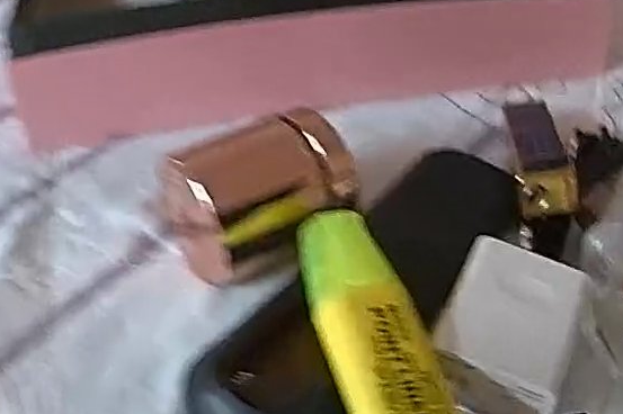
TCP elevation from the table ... 5.0 cm
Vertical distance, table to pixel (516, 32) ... 2.6 cm
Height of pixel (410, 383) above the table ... 2.2 cm
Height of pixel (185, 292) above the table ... 0.0 cm
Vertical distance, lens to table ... 16.2 cm
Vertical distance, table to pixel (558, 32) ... 2.4 cm
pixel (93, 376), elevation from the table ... 0.0 cm
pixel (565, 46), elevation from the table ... 1.7 cm
